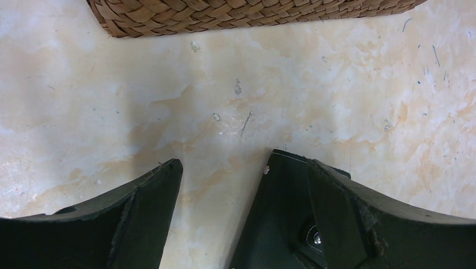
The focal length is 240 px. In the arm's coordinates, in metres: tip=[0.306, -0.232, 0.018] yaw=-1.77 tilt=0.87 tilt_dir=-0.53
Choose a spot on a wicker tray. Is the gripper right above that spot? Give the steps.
Wicker tray: pixel (129, 18)
Going straight down, the gripper lands at: (235, 162)
Error right in the image ≈ -0.060 m
Error up in the image ≈ 0.070 m
Image right, in the arm's axes = (cos(yaw), sin(yaw)) = (cos(-1.77), sin(-1.77)) = (-0.198, -0.980)
Image up, in the arm's axes = (-sin(yaw), cos(yaw)) = (0.980, -0.198)
Move = error right × image right + error up × image up = -0.060 × (-0.198, -0.980) + 0.070 × (0.980, -0.198) = (0.080, 0.045) m
New position = tip + move = (0.306, -0.232) + (0.080, 0.045) = (0.386, -0.187) m
Distance to move = √(0.080² + 0.045²) = 0.092 m
Lined up (within 0.02 m)? 0.092 ≥ 0.02, so no
